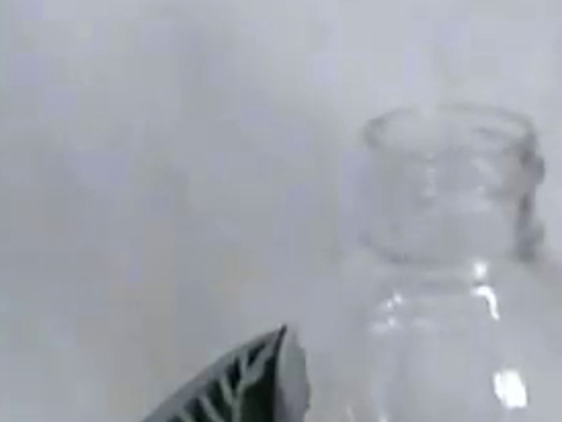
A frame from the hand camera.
Does the point at (320, 89) fall at a range of less than 10 centimetres from the camera? Return a boolean.
false
Range to the point at (251, 267) (cm)? A rough figure will do.
18 centimetres
please estimate depth for the point at (13, 371)
Measure in cm. A rough figure will do.
18 centimetres
What's the camera depth reading for the point at (204, 224) (cm)? A rough figure will do.
18 centimetres
